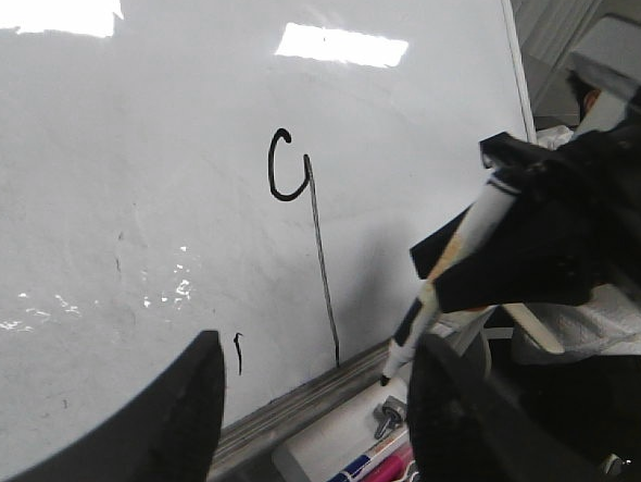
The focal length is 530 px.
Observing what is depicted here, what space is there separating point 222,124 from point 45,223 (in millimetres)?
104

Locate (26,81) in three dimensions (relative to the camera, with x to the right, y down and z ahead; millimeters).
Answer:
(-115, -62, 209)

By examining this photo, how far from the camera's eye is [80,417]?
0.21 meters

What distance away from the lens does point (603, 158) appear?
0.800 feet

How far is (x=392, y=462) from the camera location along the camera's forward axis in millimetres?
501

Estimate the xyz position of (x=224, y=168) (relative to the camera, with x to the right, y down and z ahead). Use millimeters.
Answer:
(-50, -38, 278)

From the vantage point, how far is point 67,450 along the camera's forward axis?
0.07 meters

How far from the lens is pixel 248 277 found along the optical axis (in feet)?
0.93

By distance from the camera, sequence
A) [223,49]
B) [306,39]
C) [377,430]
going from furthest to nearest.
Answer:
1. [377,430]
2. [306,39]
3. [223,49]

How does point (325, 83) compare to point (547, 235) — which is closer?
point (547, 235)

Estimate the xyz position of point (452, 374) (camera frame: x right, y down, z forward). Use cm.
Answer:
(2.3, 2.3, 9.4)

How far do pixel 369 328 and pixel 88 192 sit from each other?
19.9 cm

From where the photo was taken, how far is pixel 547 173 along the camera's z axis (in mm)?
260

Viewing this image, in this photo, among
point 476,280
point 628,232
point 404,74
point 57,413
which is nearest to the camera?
point 57,413

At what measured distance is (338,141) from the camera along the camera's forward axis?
1.149 feet

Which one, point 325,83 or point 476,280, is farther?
point 325,83

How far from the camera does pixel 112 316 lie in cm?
22.7

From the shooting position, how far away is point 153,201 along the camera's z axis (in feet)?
0.80

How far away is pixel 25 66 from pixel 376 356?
0.827ft

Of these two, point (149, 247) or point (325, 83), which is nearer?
point (149, 247)

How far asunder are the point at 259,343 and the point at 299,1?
21.1cm

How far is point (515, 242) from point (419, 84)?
22.2 cm

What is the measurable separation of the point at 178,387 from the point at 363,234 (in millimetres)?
279
